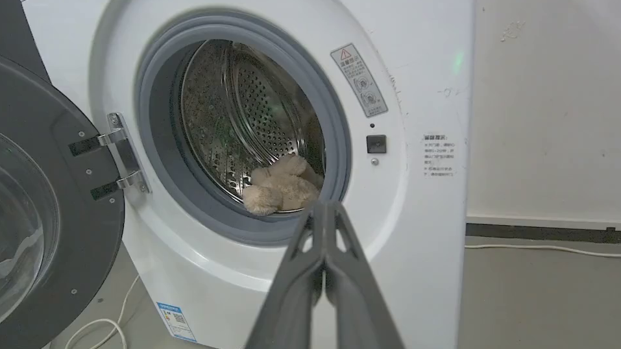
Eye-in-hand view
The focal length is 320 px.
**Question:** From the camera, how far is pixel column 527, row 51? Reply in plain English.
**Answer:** Pixel column 527, row 51 sits about 27.6 inches away.

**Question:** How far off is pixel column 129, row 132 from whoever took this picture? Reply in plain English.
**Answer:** Its depth is about 20.3 inches.

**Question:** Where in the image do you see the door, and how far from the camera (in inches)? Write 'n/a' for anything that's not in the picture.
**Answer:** column 79, row 272, 19.3 inches

